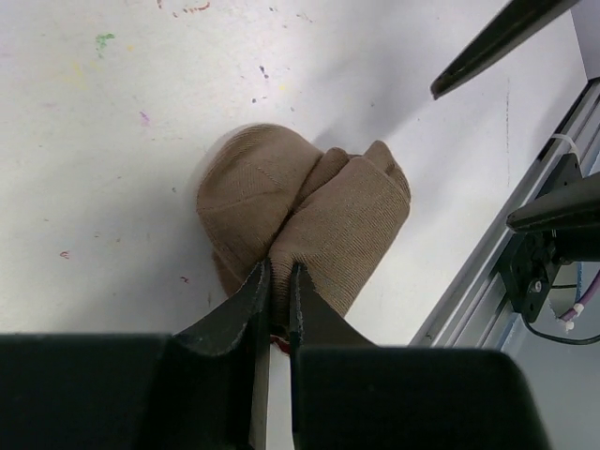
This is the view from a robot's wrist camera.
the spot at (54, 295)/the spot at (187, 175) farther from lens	the spot at (187, 175)
